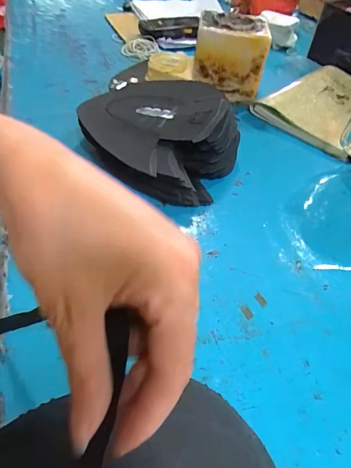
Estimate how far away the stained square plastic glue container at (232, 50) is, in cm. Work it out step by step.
Opposite edges: (231, 12), (232, 100)
Actual size: about 14.8 cm
Apparent size = sqrt((232 - 231)^2 + (100 - 12)^2) = 88 px
Focal length: about 320 px
Depth = focal length * actual size / apparent size = 320 * 14.8 / 88 = 53.8 cm
